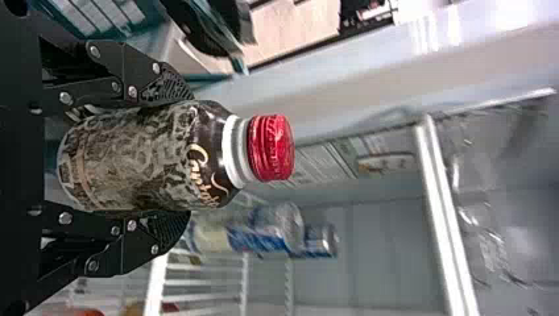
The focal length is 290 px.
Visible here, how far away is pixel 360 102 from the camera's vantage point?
0.258 m

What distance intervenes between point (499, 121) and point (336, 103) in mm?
162

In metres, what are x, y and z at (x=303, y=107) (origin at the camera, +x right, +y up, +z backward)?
(0.019, 0.046, -0.269)

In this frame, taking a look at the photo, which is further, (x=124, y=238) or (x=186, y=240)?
(x=186, y=240)

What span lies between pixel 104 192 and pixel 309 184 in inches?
13.86

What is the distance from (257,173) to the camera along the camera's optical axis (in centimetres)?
13.1

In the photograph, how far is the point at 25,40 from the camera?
79 mm

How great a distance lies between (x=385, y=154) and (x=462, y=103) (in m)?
0.115

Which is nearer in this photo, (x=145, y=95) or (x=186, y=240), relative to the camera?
(x=145, y=95)

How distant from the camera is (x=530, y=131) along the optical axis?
0.954 feet

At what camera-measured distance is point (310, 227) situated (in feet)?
1.435

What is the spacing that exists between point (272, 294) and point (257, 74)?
1.383 ft

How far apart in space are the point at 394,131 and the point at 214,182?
22.8 centimetres

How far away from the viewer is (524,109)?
25.6 centimetres

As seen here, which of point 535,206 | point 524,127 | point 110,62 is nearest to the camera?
point 110,62

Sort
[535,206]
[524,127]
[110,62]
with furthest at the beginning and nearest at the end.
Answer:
[535,206] > [524,127] > [110,62]

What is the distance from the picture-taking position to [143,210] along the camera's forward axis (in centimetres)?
14.4

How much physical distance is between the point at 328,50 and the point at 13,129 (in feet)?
0.708

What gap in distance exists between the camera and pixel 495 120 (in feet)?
0.901

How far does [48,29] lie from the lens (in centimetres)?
9.5

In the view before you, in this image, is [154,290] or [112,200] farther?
[154,290]

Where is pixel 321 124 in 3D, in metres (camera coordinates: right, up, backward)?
(0.038, 0.033, -0.294)

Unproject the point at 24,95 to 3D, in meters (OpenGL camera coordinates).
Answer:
(-0.071, 0.017, -0.078)
